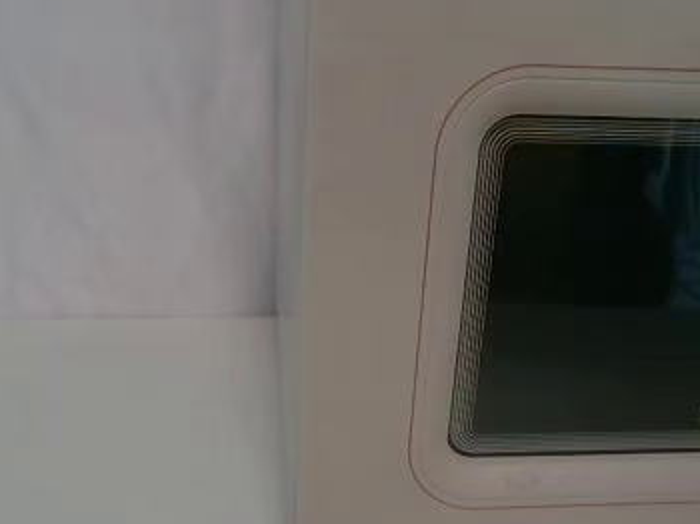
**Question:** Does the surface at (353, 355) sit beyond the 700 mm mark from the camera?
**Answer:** nope

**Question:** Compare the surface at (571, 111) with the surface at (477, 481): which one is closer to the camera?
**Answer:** the surface at (571, 111)

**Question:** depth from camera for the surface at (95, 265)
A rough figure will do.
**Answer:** approx. 546 mm

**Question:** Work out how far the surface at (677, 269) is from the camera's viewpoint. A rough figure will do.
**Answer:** approx. 271 mm

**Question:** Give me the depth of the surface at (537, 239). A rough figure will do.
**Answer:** approx. 260 mm

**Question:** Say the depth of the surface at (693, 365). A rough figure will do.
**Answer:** approx. 286 mm

